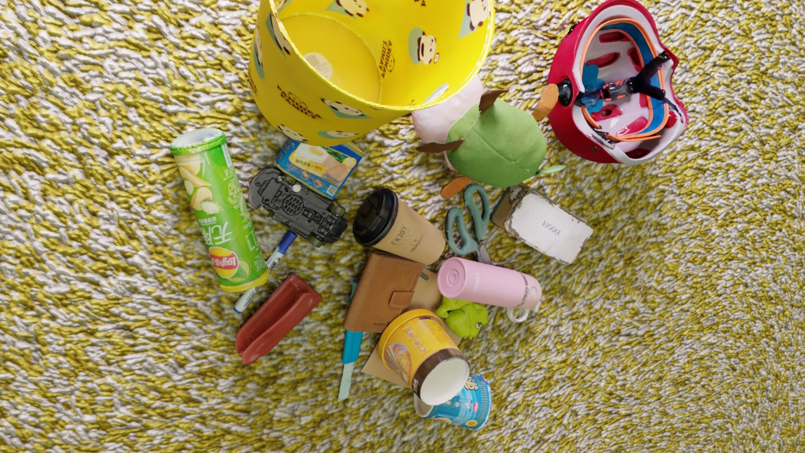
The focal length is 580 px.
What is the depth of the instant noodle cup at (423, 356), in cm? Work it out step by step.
Edges: (392, 321), (459, 392)
Real size across the view ≈ 15.6 cm
Size in the image = √((459 - 392)² + (392 - 321)²) = 98 px
Depth = focal length × real size / size in the image = 580 × 15.6 / 98 = 92.3 cm
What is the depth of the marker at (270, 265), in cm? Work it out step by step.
Edges: (293, 232), (235, 312)
Real size across the view ≈ 14.5 cm
Size in the image = √((293 - 235)² + (312 - 232)²) = 99 px
Depth = focal length × real size / size in the image = 580 × 14.5 / 99 = 84.9 cm
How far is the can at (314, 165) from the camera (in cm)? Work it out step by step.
Edges: (287, 138), (348, 177)
Real size across the view ≈ 10.1 cm
Size in the image = √((348 - 287)² + (177 - 138)²) = 72 px
Depth = focal length × real size / size in the image = 580 × 10.1 / 72 = 81.4 cm
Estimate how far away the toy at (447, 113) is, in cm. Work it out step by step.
Edges: (415, 131), (484, 92)
Real size across the view ≈ 11.9 cm
Size in the image = √((484 - 415)² + (131 - 92)²) = 79 px
Depth = focal length × real size / size in the image = 580 × 11.9 / 79 = 87.4 cm
